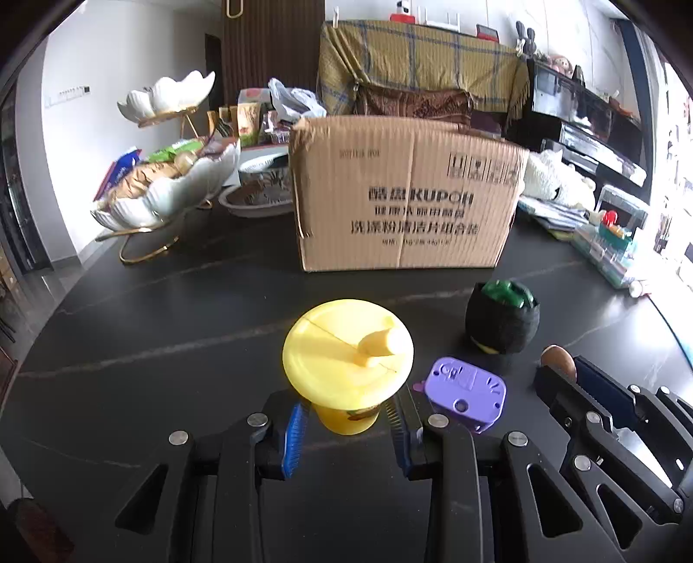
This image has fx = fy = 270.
Prompt: the depth at pixel (x=165, y=127)?
Response: 75.3 inches

Prompt: Quick one: pixel (x=167, y=293) or pixel (x=354, y=174), which is farther out from the camera?
Response: Pixel (x=167, y=293)

Prompt: Pixel (x=277, y=112) or pixel (x=516, y=406), which one's closer?
Response: Pixel (x=516, y=406)

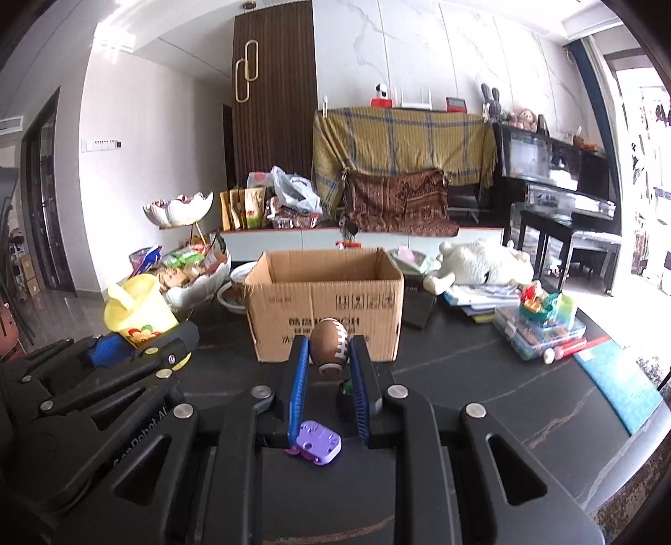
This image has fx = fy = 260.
Prompt: the depth at pixel (x=306, y=425)?
Response: 10.6 inches

Prompt: Quick one: pixel (x=289, y=95) or pixel (x=521, y=280), which is farther out from the camera?
Response: Pixel (x=289, y=95)

Prompt: Pixel (x=216, y=192) or pixel (x=333, y=155), which one's closer?
Response: Pixel (x=333, y=155)

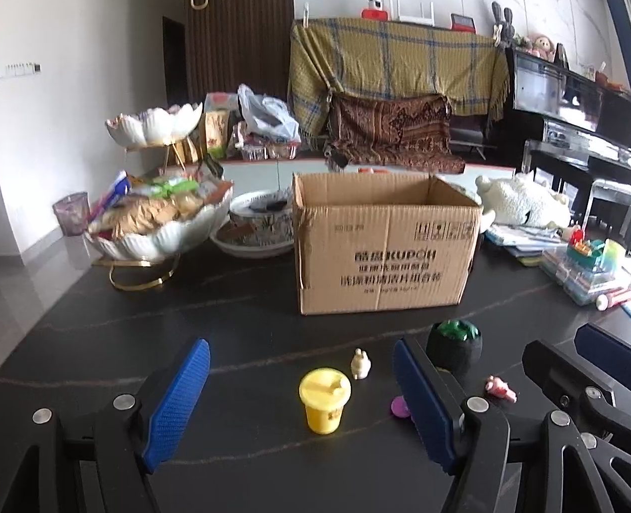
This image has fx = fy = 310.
Prompt: the depth at pixel (x=166, y=49)?
Response: 117.0 inches

Prompt: Quick one: pixel (x=217, y=281) or pixel (x=413, y=470), which is farther out from the camera?
Response: Pixel (x=217, y=281)

Prompt: Pixel (x=458, y=53) or pixel (x=133, y=79), which one's closer?
Response: Pixel (x=458, y=53)

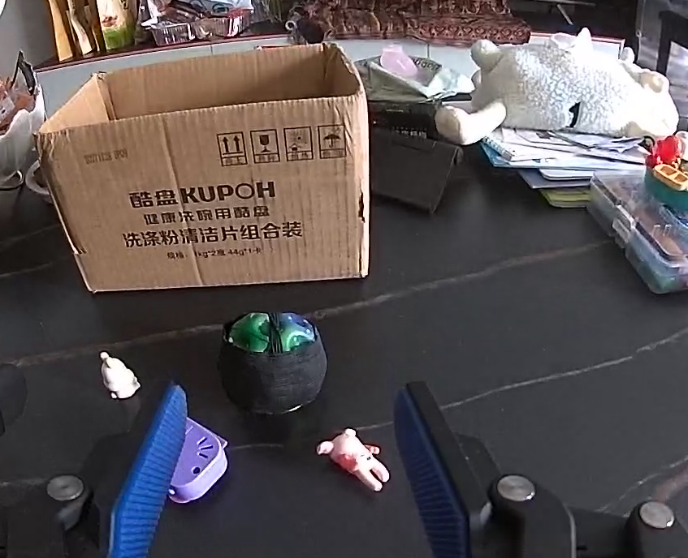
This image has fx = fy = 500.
Prompt: the depth at pixel (x=376, y=291)?
Response: 15.0 inches

Prompt: Quick one: pixel (x=220, y=430) or pixel (x=488, y=270), which is farther out from the camera?
Response: Pixel (x=488, y=270)

Prompt: Pixel (x=685, y=281) or pixel (x=560, y=458), which one's closer?
Response: Pixel (x=560, y=458)

